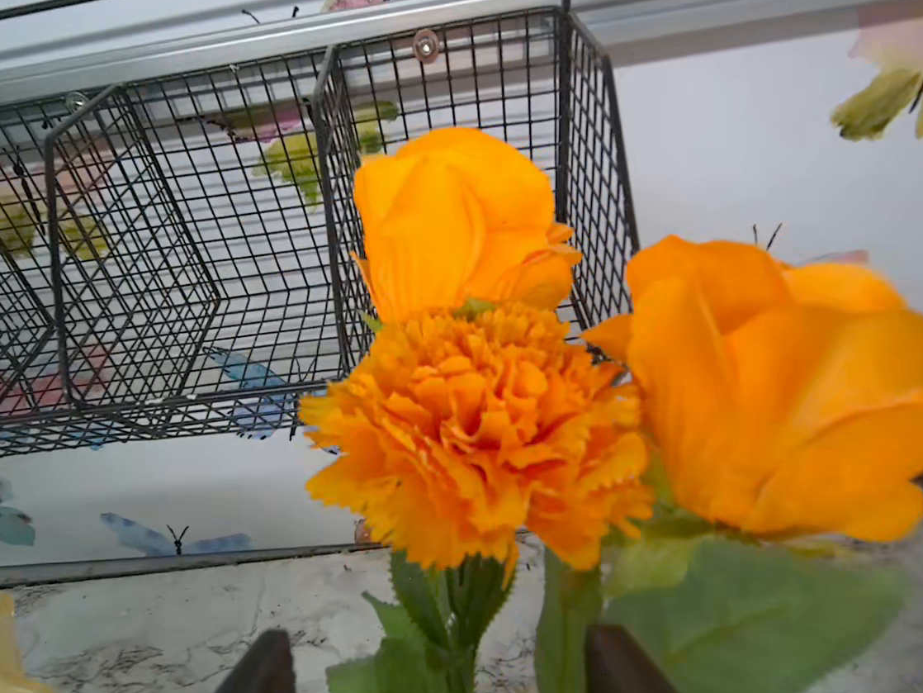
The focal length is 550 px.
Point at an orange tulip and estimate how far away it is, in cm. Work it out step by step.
Pixel: (799, 382)
Endpoints: (761, 534), (831, 264)
Apparent span = sqrt((831 - 761)^2 + (534 - 264)^2) = 279 px
True span ≈ 4.8 cm
Depth = focal length * true span / apparent span = 550 * 4.8 / 279 = 9.5 cm
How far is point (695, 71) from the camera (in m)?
0.321
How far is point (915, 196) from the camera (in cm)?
36.5
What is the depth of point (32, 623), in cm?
49.7
